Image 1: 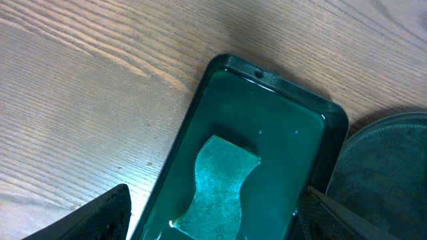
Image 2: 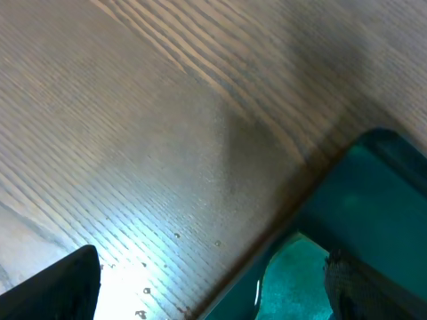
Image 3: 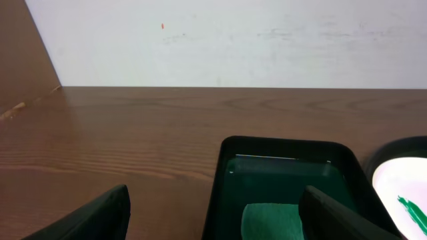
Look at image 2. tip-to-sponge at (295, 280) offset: right by 6.4 cm, then down by 10.7 cm, then forward by 8.7 cm
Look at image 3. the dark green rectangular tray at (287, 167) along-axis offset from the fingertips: 19.5 cm
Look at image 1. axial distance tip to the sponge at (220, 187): 11.8 cm
